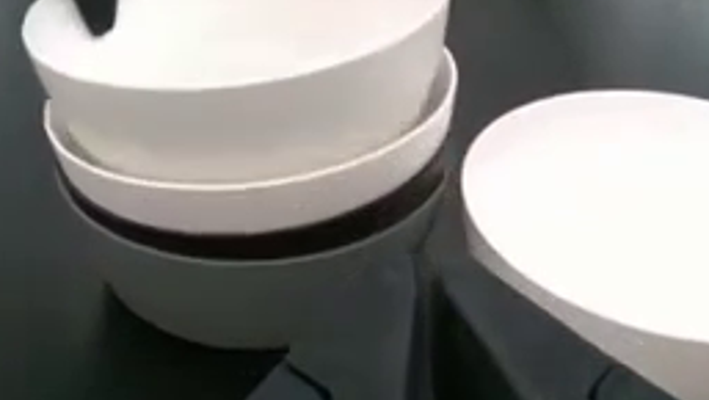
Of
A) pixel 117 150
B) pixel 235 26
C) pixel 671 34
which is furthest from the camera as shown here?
pixel 671 34

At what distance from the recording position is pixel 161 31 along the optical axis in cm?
36.3

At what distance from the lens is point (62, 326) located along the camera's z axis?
36.5 centimetres

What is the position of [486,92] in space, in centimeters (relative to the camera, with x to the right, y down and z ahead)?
(7.8, -6.4, 52.7)

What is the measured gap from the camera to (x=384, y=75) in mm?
277

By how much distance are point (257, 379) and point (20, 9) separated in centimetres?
39.3

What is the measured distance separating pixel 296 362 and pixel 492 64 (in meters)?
0.50

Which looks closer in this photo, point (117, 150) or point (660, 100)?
point (117, 150)

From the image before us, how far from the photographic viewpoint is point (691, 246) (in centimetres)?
30.6

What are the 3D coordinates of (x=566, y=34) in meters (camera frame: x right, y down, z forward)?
(0.141, -0.111, 0.593)

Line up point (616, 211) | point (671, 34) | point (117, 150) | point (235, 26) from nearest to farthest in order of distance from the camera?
point (117, 150)
point (616, 211)
point (235, 26)
point (671, 34)

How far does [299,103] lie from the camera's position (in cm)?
26.7

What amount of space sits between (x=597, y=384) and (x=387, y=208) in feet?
0.76

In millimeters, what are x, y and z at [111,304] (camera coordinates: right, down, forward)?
(-102, 43, 376)

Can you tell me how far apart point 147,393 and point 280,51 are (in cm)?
14.3

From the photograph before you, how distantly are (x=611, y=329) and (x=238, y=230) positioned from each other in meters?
0.12

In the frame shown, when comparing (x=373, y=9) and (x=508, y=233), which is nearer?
(x=508, y=233)

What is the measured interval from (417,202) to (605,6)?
0.38 meters

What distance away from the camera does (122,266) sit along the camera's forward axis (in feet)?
1.07

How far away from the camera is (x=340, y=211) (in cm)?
29.1

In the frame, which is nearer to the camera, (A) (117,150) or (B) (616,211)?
(A) (117,150)

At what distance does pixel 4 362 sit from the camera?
349 millimetres

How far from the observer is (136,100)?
0.27m
